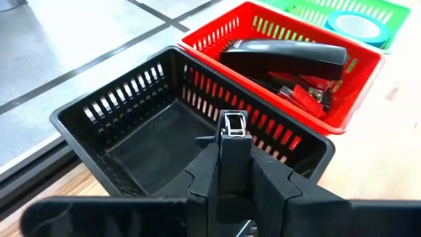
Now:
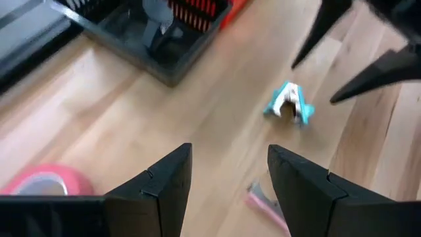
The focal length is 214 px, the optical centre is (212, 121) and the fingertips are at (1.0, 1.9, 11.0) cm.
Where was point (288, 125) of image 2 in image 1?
out of view
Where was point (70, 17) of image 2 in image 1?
[68, 145]
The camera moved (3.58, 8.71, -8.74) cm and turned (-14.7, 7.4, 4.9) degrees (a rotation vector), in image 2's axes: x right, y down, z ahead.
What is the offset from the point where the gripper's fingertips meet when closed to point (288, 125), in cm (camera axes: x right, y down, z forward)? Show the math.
In image 1: out of view, so can't triangulate
Depth ≈ 23.4 cm
Right of the camera = (x − centre x) × depth ÷ focal length = (288 − 212) × 23.4 ÷ 214 = 8.3 cm
Down from the camera = (y − centre y) × depth ÷ focal length = (125 − 121) × 23.4 ÷ 214 = 0.4 cm
Offset = (right, down, depth) − fingertips = (8.3, 0.4, 23.4) − (1.0, 1.9, 11.0) = (7.3, -1.5, 12.4) cm
Is that point where the fingertips would close? no
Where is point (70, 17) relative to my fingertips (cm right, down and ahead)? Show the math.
In image 1: (68, 145)
Lens distortion: small
Corrected for the turn = (68, 145) rotated by (14.7, -7.4, -4.9) degrees = (25, 104)
Parallax in y = 104 − 17 = 87 px
Pixels from centre = 104 − 121 = -17 px
Depth = (focal length × move down − pixels from centre × move ahead) ÷ parallax = (214 × 8.71 − (-17) × (-8.74)) ÷ 87 = (1863.94 − 148.58) ÷ 87 = 1715.36 ÷ 87 = 19.7 cm
Right of the camera ≈ -13.3 cm
Down from the camera ≈ -9.7 cm
Offset = (right, down, depth) − fingertips = (-13.3, -9.7, 19.7) − (1.0, 1.9, 11.0) = (-14.3, -11.6, 8.7) cm
Is that point where the fingertips would close? no
